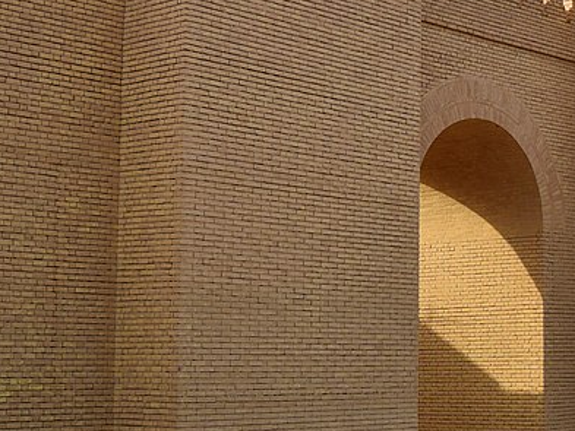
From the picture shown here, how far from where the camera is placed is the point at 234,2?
38.5 feet

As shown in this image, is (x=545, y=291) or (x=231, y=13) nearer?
(x=231, y=13)

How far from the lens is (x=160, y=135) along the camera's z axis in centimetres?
1152

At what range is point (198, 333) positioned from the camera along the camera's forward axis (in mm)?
11258

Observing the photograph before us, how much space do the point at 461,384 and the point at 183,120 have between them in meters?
7.05

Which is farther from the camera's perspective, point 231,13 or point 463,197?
point 463,197

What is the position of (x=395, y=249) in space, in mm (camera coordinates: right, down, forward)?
(1095, 341, 13091)

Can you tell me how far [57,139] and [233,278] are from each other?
1.93 metres

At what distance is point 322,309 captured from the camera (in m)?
12.3

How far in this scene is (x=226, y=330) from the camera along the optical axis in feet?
37.6

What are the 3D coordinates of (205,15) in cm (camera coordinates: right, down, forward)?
(-71, -176, 1152)

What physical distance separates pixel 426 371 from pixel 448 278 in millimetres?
1295

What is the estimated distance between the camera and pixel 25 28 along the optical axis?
11440 mm

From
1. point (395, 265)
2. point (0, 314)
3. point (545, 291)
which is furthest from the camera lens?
point (545, 291)

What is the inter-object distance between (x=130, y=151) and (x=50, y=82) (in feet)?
2.99

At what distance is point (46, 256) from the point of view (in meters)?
11.4

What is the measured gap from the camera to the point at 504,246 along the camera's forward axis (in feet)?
54.2

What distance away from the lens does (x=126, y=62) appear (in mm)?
11985

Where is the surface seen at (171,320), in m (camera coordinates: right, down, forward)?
(-0.96, 0.89, 11.18)

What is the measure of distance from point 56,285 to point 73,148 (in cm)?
121

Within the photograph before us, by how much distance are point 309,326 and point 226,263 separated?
1161mm

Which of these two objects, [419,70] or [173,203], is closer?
[173,203]

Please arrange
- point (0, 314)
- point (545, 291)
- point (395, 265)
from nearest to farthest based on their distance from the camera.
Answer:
point (0, 314)
point (395, 265)
point (545, 291)
